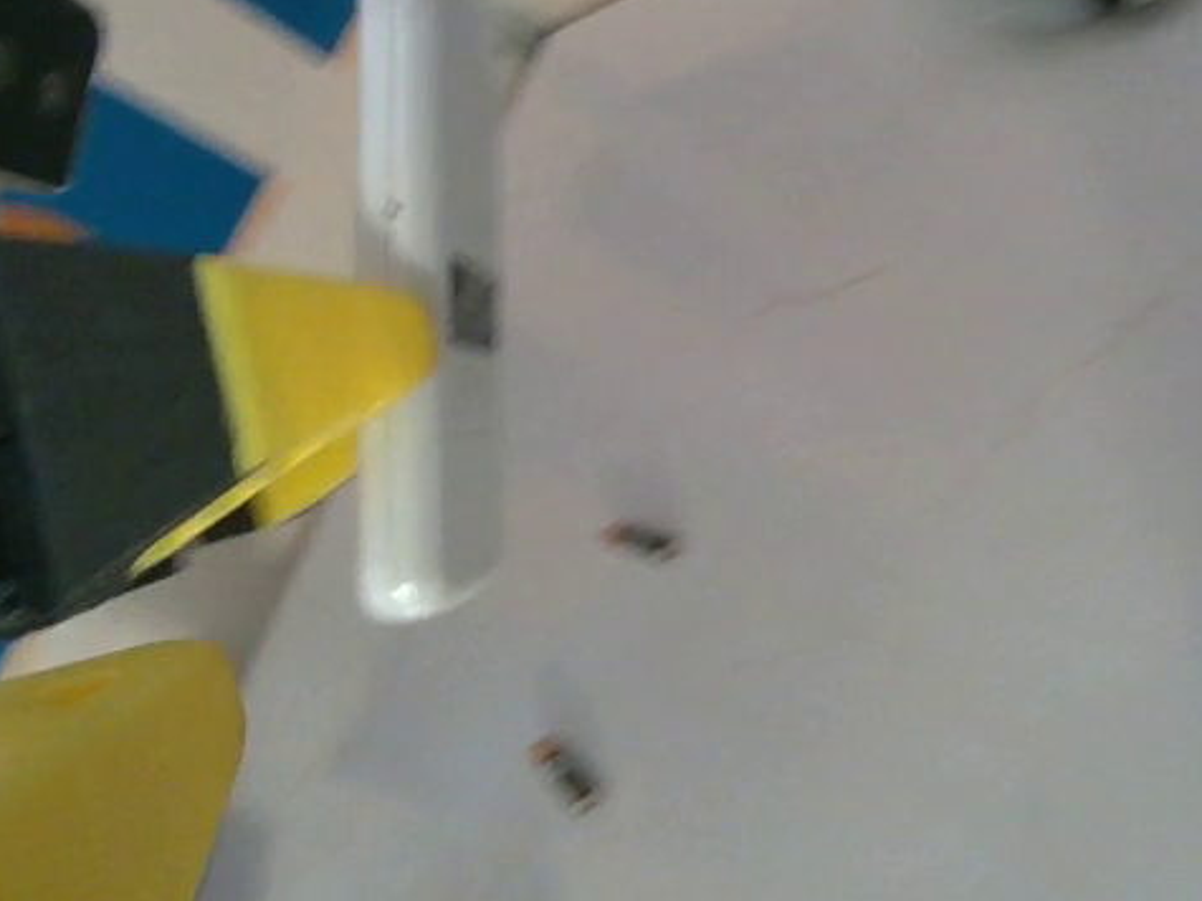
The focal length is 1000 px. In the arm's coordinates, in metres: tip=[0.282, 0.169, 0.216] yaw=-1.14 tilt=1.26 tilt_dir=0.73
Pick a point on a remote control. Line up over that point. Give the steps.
Remote control: at (431, 274)
Where the gripper would land: right of the image
Gap right in the image ≈ -0.068 m
Gap up in the image ≈ 0.091 m
Image right, in the arm's axes = (cos(yaw), sin(yaw)) = (cos(-1.14), sin(-1.14)) = (0.418, -0.909)
Image up, in the arm's axes = (-sin(yaw), cos(yaw)) = (0.909, 0.418)
Move = gap right × image right + gap up × image up = -0.068 × (0.418, -0.909) + 0.091 × (0.909, 0.418) = (0.054, 0.100) m
Goal = tip + move = (0.282, 0.169) + (0.054, 0.100) = (0.336, 0.269) m
Length of the move = √(0.054² + 0.100²) = 0.114 m
Lined up before moving (within 0.02 m)? 0.114 ≥ 0.02, so no
